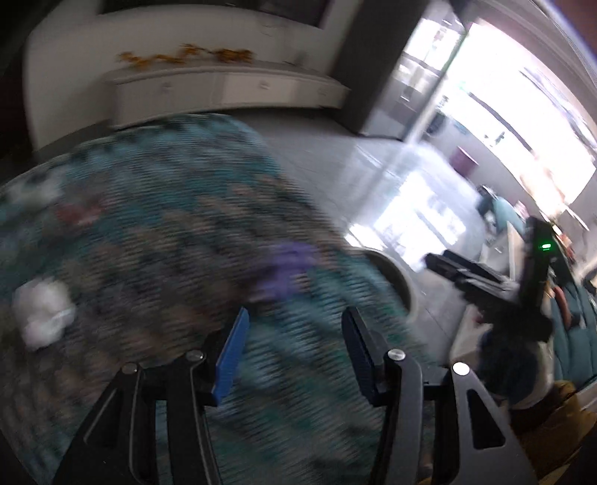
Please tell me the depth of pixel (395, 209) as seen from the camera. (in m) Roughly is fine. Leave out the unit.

1.3

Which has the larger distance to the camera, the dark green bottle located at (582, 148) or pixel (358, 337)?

no dark green bottle visible

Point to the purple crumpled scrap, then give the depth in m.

(287, 269), 0.2 m

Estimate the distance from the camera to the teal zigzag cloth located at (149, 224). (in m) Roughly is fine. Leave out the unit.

0.2

